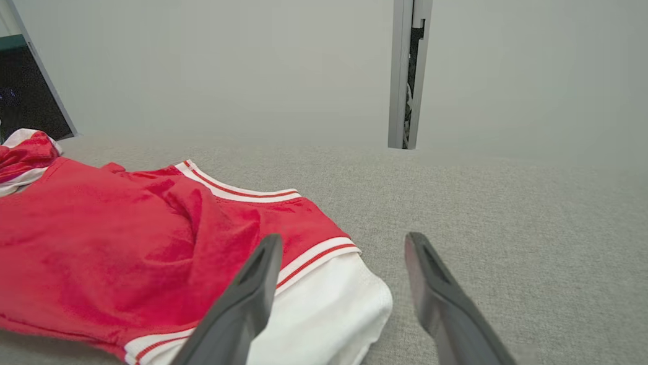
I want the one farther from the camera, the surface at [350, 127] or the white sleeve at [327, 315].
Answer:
The surface at [350, 127] is more distant.
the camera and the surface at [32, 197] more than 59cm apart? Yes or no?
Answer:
no
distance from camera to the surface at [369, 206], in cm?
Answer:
Depth: 28.6cm.
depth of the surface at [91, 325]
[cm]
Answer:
It's 18.1cm away.
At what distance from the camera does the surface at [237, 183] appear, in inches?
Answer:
Around 13.3in.
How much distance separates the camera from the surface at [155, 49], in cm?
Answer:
Looks like 76.8cm.
